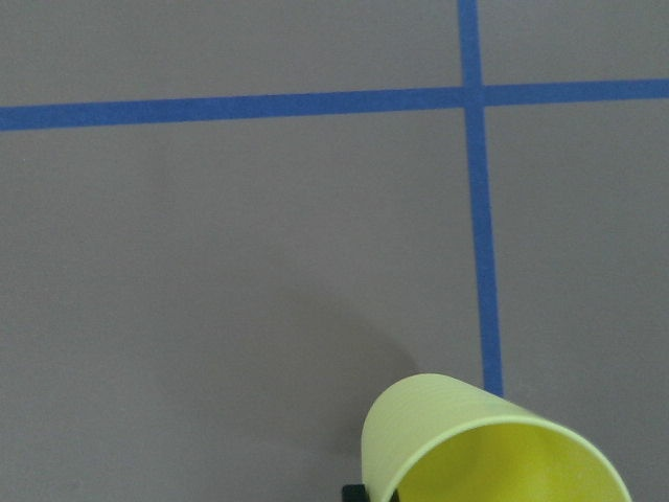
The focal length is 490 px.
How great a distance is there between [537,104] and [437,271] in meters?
0.097

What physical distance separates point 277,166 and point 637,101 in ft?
0.615

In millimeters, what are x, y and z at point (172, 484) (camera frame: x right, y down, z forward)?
(-72, 103, 217)

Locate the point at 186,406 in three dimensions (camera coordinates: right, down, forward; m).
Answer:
(-0.066, 0.068, 0.217)

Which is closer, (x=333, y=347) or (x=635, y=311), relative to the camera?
(x=333, y=347)

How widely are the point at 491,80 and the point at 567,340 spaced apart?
0.442 ft

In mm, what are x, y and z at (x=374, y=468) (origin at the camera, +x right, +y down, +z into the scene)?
(14, 76, 174)

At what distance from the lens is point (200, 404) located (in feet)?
0.715

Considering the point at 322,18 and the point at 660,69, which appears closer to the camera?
the point at 322,18

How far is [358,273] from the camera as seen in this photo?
228 mm

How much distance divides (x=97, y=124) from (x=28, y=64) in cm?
3.7

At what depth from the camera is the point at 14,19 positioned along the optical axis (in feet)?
0.663

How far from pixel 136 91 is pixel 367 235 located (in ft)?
0.394

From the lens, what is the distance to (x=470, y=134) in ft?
0.772

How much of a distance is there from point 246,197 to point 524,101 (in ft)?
0.470

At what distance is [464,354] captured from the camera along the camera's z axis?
23.7 cm

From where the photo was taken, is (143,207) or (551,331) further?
(551,331)

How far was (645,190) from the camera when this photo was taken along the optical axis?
9.86 inches

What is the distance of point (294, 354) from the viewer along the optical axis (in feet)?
0.735

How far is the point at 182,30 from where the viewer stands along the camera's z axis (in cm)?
21.3

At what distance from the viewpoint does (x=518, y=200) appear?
24.0 cm
